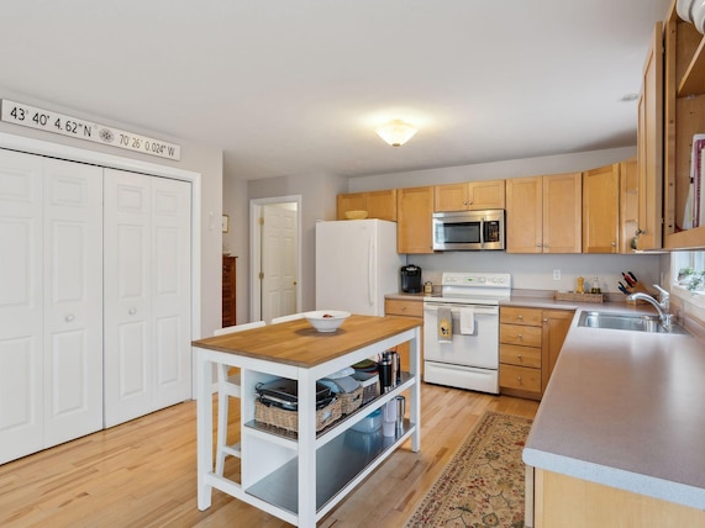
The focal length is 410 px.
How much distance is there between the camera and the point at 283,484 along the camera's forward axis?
2054 mm

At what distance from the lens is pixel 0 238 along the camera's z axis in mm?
2604

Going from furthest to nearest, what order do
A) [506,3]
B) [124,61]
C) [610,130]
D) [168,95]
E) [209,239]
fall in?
1. [209,239]
2. [610,130]
3. [168,95]
4. [124,61]
5. [506,3]

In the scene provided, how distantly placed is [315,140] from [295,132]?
26 cm

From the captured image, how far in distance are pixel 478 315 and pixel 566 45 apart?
2413 millimetres

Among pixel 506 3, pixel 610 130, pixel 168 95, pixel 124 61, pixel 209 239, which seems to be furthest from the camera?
pixel 209 239

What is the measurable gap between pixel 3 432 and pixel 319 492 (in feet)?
6.90

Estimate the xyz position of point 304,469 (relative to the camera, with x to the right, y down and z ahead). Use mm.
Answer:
(-202, 872, 1755)

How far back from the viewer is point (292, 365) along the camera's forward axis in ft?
5.81

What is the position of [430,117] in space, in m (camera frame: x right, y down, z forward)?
(0.57, -1.08, 3.02)

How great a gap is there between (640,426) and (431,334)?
3.15 meters

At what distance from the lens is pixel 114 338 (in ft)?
10.5

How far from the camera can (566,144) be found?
3.69 meters

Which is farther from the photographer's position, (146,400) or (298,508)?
(146,400)

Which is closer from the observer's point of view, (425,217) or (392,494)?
(392,494)

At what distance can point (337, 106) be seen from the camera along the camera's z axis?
111 inches

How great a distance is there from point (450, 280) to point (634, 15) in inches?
120

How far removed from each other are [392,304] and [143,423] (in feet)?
8.12

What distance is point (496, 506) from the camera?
6.91 ft

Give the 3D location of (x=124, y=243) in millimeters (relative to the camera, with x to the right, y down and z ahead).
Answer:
(-1756, -156, 3231)

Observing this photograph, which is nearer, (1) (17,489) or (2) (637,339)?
(2) (637,339)

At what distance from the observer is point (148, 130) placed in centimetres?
335

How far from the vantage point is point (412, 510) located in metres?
2.08
